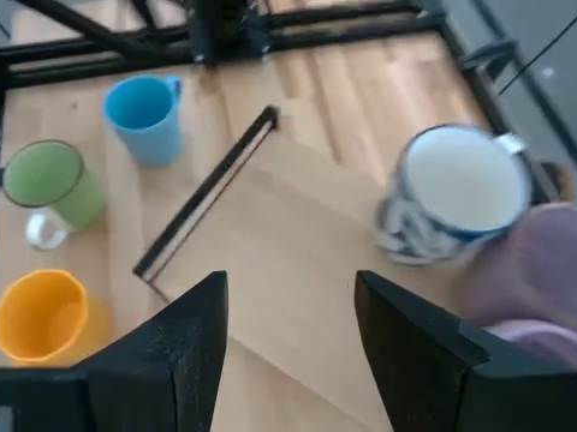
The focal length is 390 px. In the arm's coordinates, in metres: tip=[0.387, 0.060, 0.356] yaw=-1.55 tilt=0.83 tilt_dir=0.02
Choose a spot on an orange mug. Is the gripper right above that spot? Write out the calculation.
Orange mug: at (52, 319)
Where the gripper would land: (273, 369)
Gap right in the picture ~ -0.248 m
Gap up in the picture ~ 0.063 m
Picture right, in the arm's axes = (cos(yaw), sin(yaw)) = (cos(-1.55), sin(-1.55)) = (0.021, -1.000)
Picture up, in the arm's axes = (-sin(yaw), cos(yaw)) = (1.000, 0.021)
Move = gap right * picture right + gap up * picture up = -0.248 * (0.021, -1.000) + 0.063 * (1.000, 0.021) = (0.058, 0.249) m
New position = tip + move = (0.387, 0.060) + (0.058, 0.249) = (0.445, 0.309) m
Length of the move = sqrt(0.058**2 + 0.249**2) = 0.256 m
Lined up (within 0.02 m)? 0.256 >= 0.02, so no
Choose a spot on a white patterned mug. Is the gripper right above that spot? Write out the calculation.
White patterned mug: at (458, 197)
Where the gripper would land: (273, 369)
Gap right in the picture ~ 0.120 m
Gap up in the picture ~ 0.095 m
Picture right, in the arm's axes = (cos(yaw), sin(yaw)) = (cos(-1.55), sin(-1.55)) = (0.021, -1.000)
Picture up, in the arm's axes = (-sin(yaw), cos(yaw)) = (1.000, 0.021)
Move = gap right * picture right + gap up * picture up = 0.120 * (0.021, -1.000) + 0.095 * (1.000, 0.021) = (0.098, -0.118) m
New position = tip + move = (0.387, 0.060) + (0.098, -0.118) = (0.485, -0.058) m
Length of the move = sqrt(0.098**2 + (-0.118)**2) = 0.153 m
Lined up (within 0.02 m)? 0.153 >= 0.02, so no
